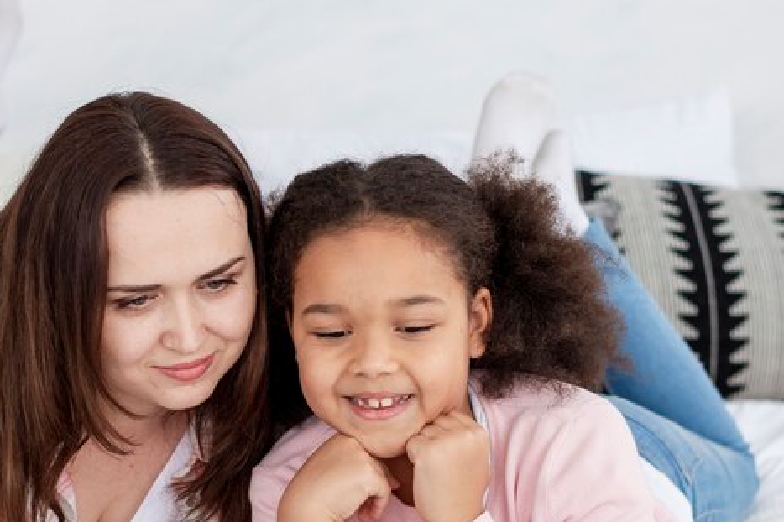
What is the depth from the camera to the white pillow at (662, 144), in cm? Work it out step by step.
Edge pixels: (572, 151), (734, 137)
True size across the line of sight ≈ 30.8 cm
Size in the image = √((734 − 572)² + (151 − 137)²) = 163 px
Focal length ≈ 1620 px
Depth = focal length × true size ÷ size in the image = 1620 × 30.8 ÷ 163 = 306.1 cm
